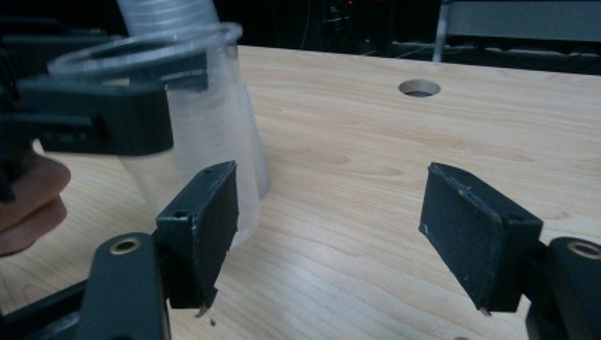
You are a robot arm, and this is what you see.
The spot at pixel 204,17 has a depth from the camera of 19 cm.
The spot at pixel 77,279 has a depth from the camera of 22 cm.
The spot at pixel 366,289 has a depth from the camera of 19 cm.
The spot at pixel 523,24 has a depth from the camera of 132 cm.
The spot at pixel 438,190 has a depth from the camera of 9 cm.
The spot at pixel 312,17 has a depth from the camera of 148 cm.
